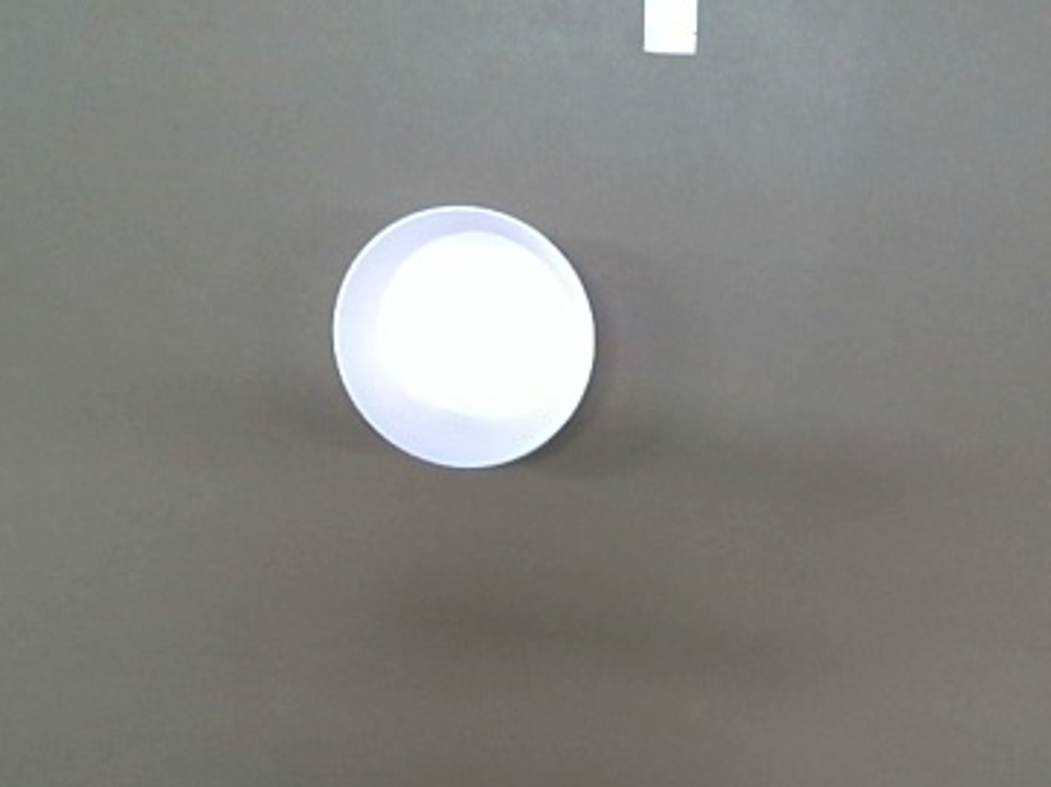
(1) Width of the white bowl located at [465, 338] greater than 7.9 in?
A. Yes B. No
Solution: B
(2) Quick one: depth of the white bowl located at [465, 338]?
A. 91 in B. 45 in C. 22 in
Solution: C
